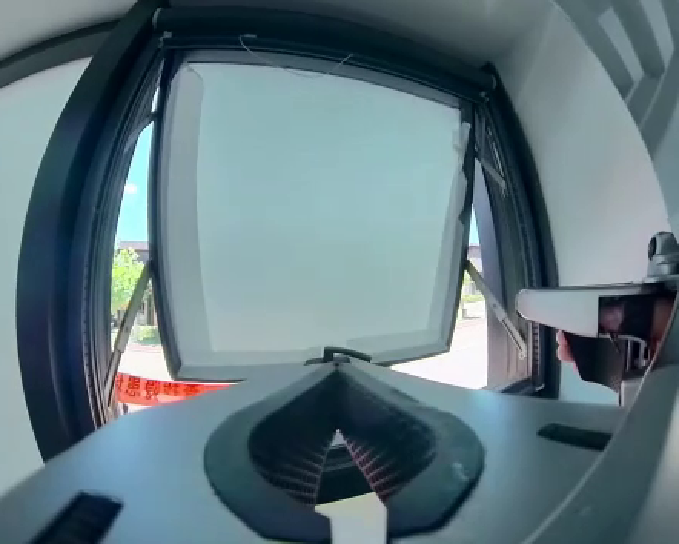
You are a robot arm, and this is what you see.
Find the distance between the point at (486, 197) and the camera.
Close to 57.5 cm.
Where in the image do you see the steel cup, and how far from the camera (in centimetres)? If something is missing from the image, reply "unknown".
unknown
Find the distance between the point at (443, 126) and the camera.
55.4 cm or so.
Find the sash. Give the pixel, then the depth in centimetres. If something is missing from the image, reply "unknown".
(308, 205), 52.0 cm
